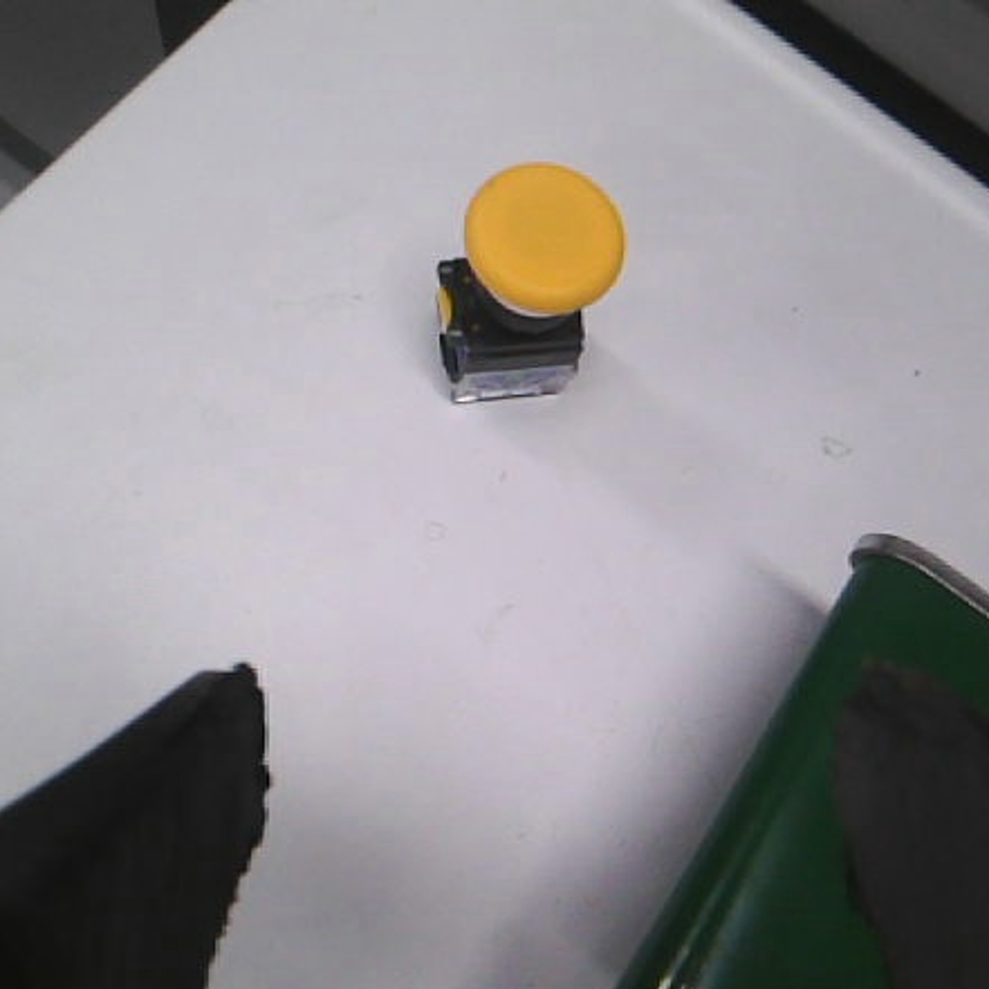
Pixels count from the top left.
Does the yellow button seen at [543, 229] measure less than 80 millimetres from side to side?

yes

